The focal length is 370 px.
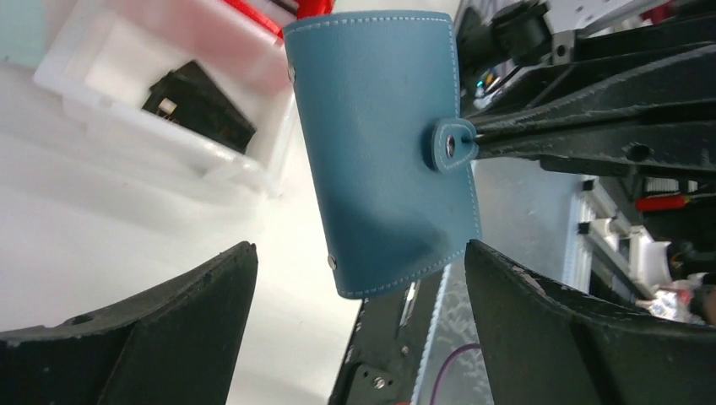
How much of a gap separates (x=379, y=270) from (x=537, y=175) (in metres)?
0.69

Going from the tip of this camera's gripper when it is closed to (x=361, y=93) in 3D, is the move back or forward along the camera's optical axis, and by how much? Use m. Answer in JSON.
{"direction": "back", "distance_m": 0.020}

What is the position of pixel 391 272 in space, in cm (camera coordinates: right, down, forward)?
(1.1, 2.6, 14.1)

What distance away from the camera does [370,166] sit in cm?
13.4

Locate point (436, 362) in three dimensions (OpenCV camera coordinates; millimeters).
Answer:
(97, 212, 486)

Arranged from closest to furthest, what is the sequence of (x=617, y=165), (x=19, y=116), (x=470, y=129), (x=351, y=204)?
(x=351, y=204) → (x=470, y=129) → (x=617, y=165) → (x=19, y=116)

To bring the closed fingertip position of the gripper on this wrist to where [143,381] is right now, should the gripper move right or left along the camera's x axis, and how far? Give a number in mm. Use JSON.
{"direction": "left", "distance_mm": 43}

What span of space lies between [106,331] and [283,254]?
0.31m

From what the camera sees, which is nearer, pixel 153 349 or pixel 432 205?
pixel 153 349

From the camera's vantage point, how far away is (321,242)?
0.40 metres

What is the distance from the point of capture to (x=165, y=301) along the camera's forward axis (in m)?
0.09

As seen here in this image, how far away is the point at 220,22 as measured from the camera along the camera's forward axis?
293 millimetres

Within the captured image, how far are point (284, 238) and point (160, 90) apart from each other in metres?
0.18

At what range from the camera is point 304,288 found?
0.38m

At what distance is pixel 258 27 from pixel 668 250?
1.08m

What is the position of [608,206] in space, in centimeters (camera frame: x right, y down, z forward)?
(60.0, 0.7, 88.8)

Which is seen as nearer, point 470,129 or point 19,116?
point 470,129

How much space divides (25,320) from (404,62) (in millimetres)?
303

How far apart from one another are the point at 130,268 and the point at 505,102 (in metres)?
0.30

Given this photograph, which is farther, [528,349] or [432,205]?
[432,205]

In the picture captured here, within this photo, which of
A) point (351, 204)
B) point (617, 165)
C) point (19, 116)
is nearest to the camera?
point (351, 204)

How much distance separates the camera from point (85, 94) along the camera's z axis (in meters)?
0.22

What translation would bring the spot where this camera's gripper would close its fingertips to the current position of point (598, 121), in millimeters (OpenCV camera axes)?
(103, -54, 7)

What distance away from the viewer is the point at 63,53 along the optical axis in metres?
0.22

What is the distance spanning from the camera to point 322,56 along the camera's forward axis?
0.13 m

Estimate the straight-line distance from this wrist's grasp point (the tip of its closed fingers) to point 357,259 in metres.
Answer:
0.01

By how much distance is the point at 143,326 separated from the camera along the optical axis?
0.07 meters
